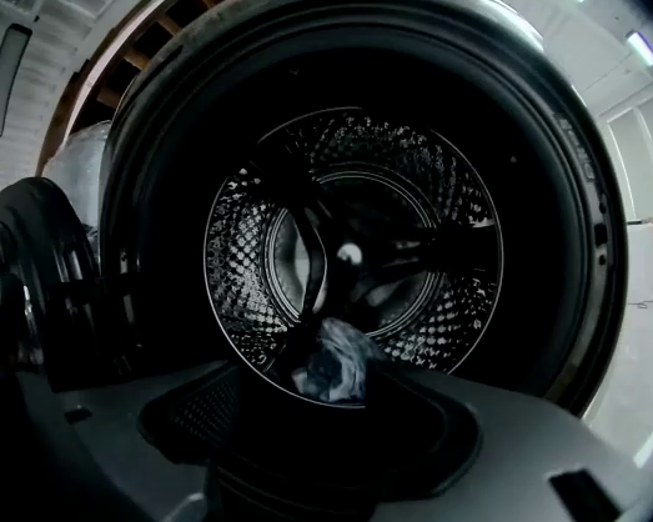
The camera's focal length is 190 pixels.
Depth comparison of the perforated drum at x=446, y=289 and the spot at pixel x=311, y=211: the farther is the spot at pixel x=311, y=211.
Between the perforated drum at x=446, y=289 and the spot at pixel x=411, y=312, the distance is twelve centimetres.
The depth of the spot at pixel x=272, y=251 is fifty-seven centimetres.
The spot at pixel x=309, y=301 sits fifty-seven centimetres from the camera.
The picture puts the spot at pixel x=411, y=312 at a depth of fifty-one centimetres.
The depth at the spot at pixel x=345, y=180 is fifty-three centimetres.
The direct distance between the spot at pixel x=272, y=251 and the spot at pixel x=309, y=301 works out to nineteen centimetres.
